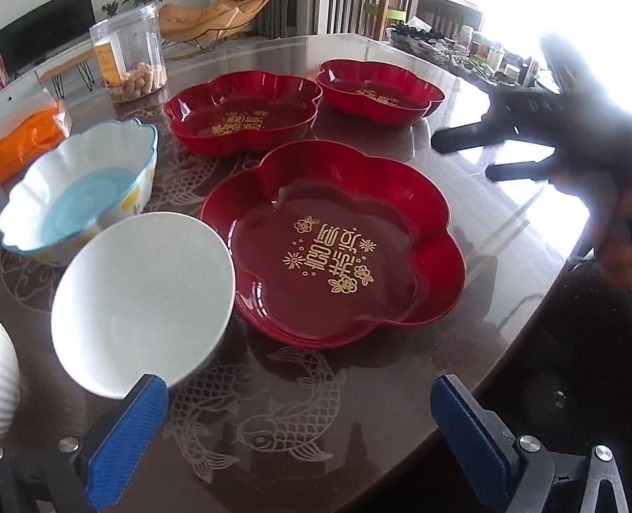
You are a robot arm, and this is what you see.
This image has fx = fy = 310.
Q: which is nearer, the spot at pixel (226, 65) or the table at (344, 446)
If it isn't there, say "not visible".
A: the table at (344, 446)
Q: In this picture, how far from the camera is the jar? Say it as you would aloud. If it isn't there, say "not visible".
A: fourteen inches
